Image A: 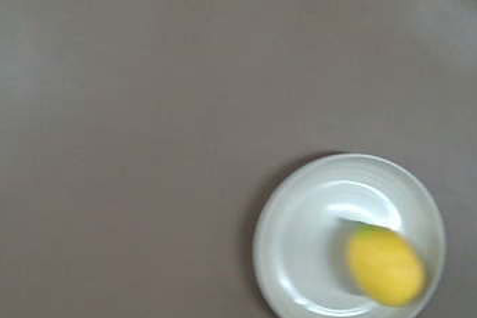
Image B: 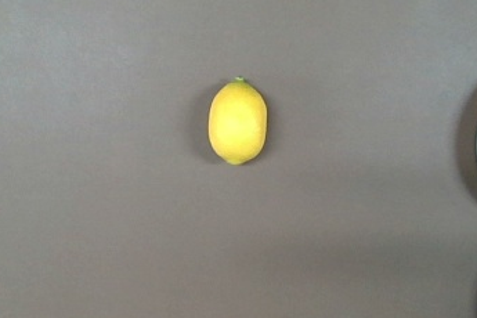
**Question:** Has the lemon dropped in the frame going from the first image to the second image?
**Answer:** no

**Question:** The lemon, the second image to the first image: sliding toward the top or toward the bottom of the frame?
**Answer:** toward the bottom

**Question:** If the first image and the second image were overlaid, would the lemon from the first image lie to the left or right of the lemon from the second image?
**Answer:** right

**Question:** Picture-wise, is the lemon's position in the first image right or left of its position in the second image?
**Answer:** right

